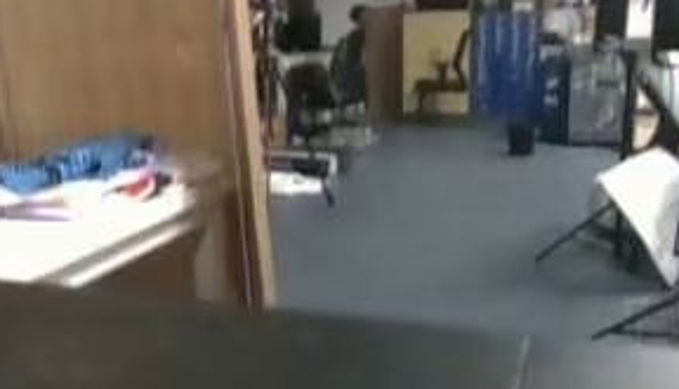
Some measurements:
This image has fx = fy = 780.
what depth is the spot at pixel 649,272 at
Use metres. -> about 3.163 metres
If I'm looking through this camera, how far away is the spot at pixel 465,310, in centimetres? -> about 283.8 centimetres
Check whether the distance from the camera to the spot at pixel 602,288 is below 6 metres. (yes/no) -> yes
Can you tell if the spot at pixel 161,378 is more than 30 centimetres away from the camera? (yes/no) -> yes
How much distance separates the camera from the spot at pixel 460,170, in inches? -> about 207.7 inches
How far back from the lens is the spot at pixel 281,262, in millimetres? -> about 3469 millimetres
